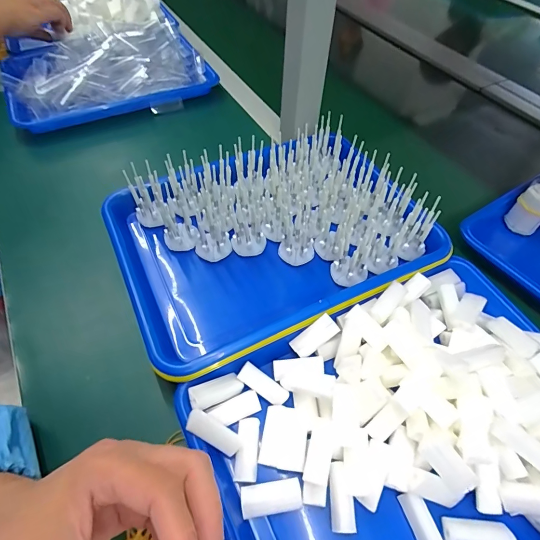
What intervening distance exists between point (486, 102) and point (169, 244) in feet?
2.29

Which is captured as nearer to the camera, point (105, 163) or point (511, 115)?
point (105, 163)

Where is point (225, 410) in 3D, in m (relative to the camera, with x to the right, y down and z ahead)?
(-0.038, 0.120, 0.308)

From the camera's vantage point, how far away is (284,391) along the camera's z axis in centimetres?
31.3

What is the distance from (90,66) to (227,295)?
1.574ft

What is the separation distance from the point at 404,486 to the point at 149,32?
76.9 cm

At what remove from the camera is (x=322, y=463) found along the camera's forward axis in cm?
27.1

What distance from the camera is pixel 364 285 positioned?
350mm

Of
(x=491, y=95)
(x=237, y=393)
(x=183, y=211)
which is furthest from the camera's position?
(x=491, y=95)

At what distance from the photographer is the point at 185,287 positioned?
15.17 inches

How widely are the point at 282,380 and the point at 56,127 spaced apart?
527 mm

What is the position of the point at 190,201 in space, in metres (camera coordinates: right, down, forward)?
(-0.094, -0.082, 0.428)

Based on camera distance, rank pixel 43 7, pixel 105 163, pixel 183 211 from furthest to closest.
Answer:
pixel 43 7 > pixel 105 163 > pixel 183 211

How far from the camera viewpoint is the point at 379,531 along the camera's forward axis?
0.883 feet

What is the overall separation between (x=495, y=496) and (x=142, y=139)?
2.039 ft

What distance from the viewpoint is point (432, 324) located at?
0.35 meters

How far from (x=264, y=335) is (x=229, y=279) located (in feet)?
0.31

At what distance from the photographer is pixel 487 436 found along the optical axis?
0.894 feet

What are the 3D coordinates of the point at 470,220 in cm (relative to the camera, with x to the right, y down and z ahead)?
(25.0, -6.2, 44.7)

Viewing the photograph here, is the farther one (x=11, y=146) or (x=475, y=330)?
(x=11, y=146)

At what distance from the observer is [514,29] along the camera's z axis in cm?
148.6

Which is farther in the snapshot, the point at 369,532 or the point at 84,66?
the point at 84,66

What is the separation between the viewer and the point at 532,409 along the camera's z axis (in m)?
0.29
